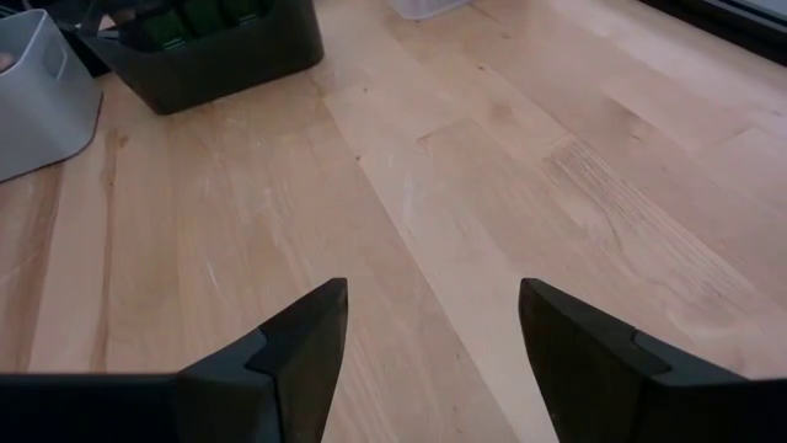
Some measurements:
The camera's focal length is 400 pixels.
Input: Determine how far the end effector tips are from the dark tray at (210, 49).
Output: 13.2 in away.
